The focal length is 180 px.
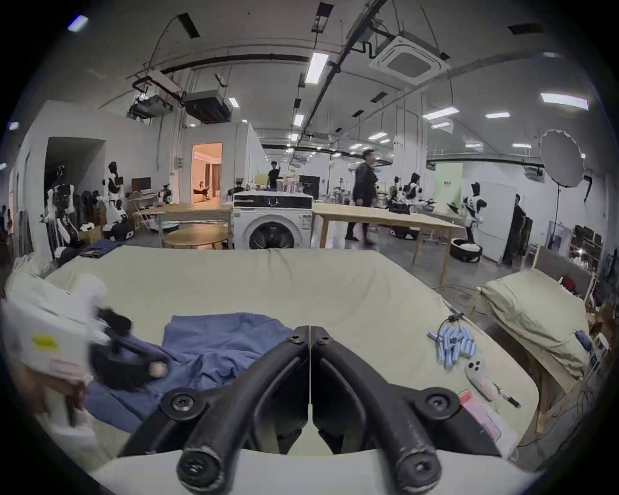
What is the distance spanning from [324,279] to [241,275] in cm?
32.2

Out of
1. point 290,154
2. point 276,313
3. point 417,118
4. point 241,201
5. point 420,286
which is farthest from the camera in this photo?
point 290,154

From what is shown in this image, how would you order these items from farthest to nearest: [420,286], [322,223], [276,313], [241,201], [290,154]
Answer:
[290,154]
[322,223]
[241,201]
[420,286]
[276,313]

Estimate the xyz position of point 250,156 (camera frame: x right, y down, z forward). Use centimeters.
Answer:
(-214.1, -332.0, 593.2)

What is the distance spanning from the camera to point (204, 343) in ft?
1.05

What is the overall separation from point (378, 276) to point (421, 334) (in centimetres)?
36.4

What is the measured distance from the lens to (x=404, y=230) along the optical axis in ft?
12.23

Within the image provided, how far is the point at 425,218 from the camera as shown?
1.79m

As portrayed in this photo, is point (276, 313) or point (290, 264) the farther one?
point (290, 264)

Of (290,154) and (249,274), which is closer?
(249,274)

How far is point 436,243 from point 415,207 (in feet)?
3.37

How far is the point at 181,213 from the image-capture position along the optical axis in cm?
120.7

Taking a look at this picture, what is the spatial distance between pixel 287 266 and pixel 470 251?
349.1 cm

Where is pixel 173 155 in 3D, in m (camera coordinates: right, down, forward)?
(-4.322, -2.943, 4.291)

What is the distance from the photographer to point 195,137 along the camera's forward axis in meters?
4.70

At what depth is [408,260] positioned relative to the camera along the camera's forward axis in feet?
8.55

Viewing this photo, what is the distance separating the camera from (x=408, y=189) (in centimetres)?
360.7

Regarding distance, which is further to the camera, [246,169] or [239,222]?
[246,169]

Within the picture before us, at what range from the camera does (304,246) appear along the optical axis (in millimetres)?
1423

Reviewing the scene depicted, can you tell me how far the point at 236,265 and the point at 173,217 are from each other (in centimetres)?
100.3

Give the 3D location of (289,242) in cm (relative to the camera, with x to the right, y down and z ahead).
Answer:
(-15.7, -3.9, 146.4)

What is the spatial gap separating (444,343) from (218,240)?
5.395 feet

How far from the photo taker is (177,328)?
339 mm
